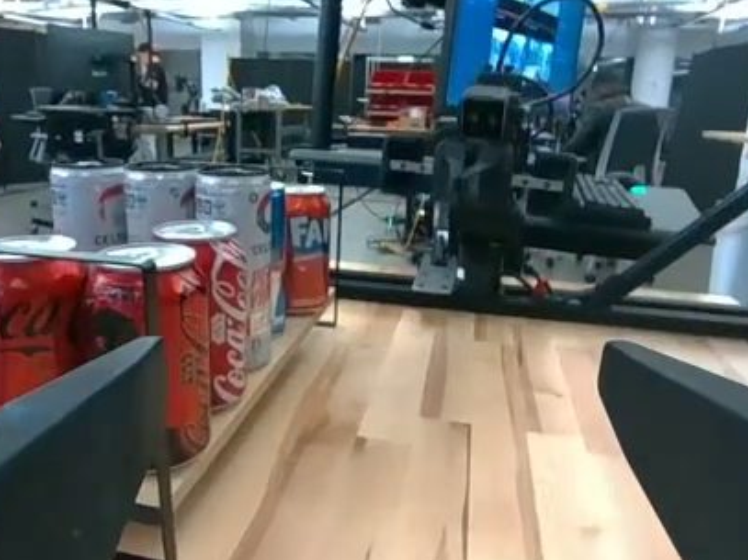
To center the gripper on the white can at [89, 180], go left or right?
Left.

Sideways move to line up with the tall silver can at [230, 184], please.
Left: 0.084 m.

how much further forward from the jaw tips to the white can at [89, 180]
About 0.348 m.

What is the lateral distance, with direction, from the gripper tips to the red can at [22, 289]?
Left: 0.175 m.

